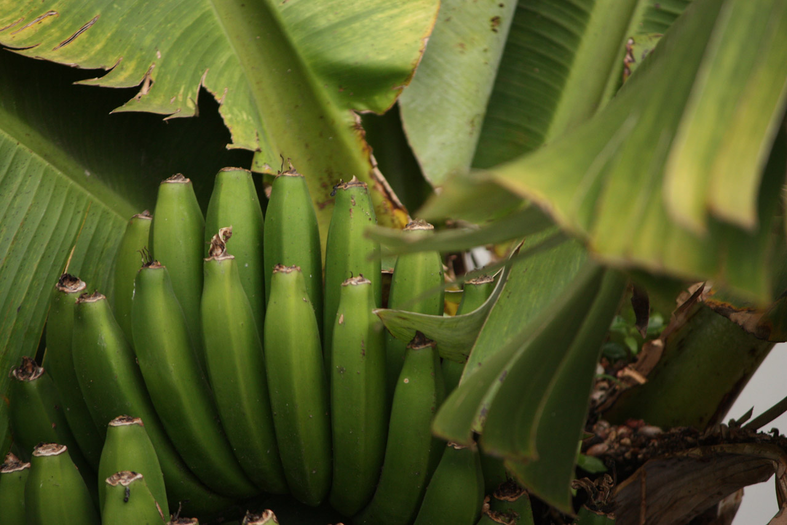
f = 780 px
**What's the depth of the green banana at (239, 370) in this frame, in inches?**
about 18.4 in

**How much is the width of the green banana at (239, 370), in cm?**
about 3.3 cm

